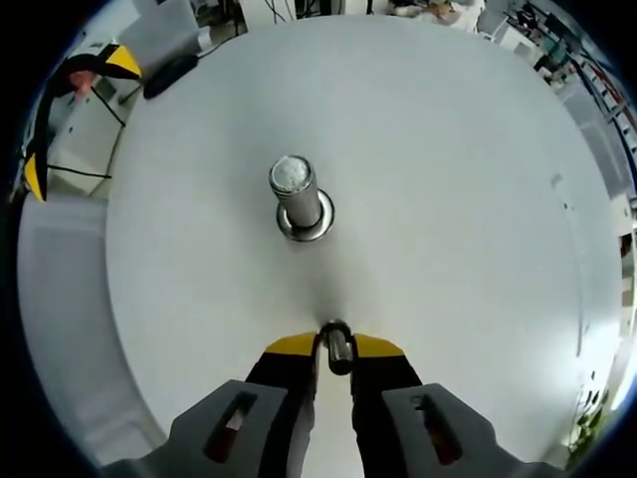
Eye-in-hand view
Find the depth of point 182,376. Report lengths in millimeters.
Maybe 124 mm.
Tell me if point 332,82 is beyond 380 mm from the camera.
Nope.
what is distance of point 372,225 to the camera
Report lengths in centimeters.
Approximately 14.4 cm.
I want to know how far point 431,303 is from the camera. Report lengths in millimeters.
Its depth is about 133 mm.
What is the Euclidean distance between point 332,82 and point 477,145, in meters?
~0.162 m
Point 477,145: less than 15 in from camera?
Yep.
